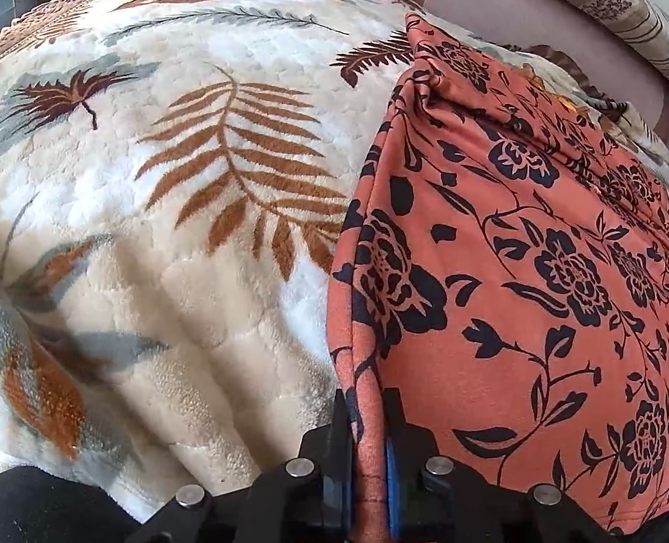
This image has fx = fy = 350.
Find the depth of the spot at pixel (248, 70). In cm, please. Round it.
22
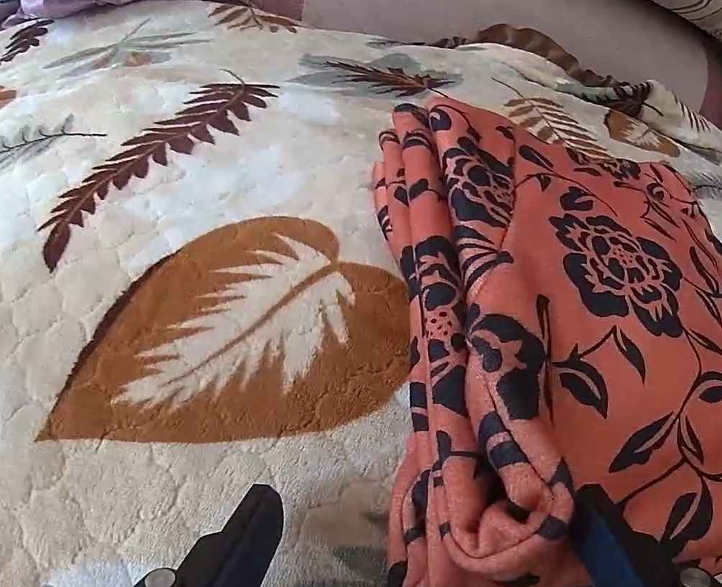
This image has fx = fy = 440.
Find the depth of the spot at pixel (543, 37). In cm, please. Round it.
43
